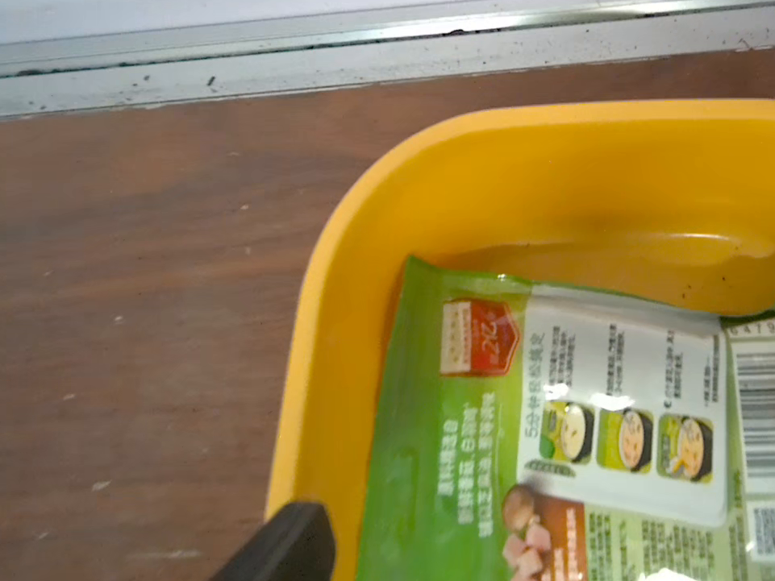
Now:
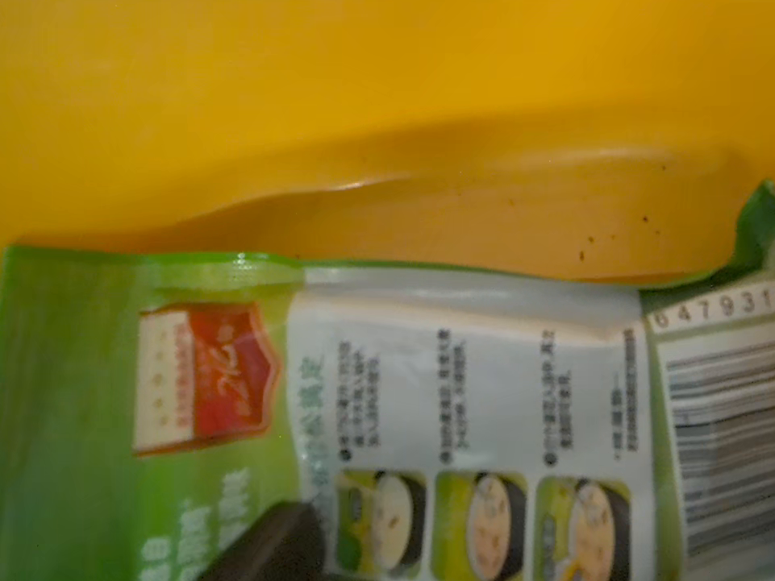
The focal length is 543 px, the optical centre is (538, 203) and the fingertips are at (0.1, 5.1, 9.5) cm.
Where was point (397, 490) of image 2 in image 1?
[577, 414]
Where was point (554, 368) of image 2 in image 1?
[673, 350]
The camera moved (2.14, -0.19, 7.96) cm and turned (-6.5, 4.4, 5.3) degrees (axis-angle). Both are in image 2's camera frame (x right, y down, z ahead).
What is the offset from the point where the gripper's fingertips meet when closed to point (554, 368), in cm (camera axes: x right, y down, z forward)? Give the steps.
In image 1: (673, 350)
Lens distortion: small, but non-square pixels can throw off triangulation
Depth ≈ 9.6 cm
Right of the camera ≈ 0.3 cm
Down from the camera ≈ 2.7 cm
From the fingertips = (right, down, depth) − fingertips = (0.3, 2.7, 9.6) − (0.1, 5.1, 9.5) = (0.2, -2.4, 0.1) cm
Between the fingers? no
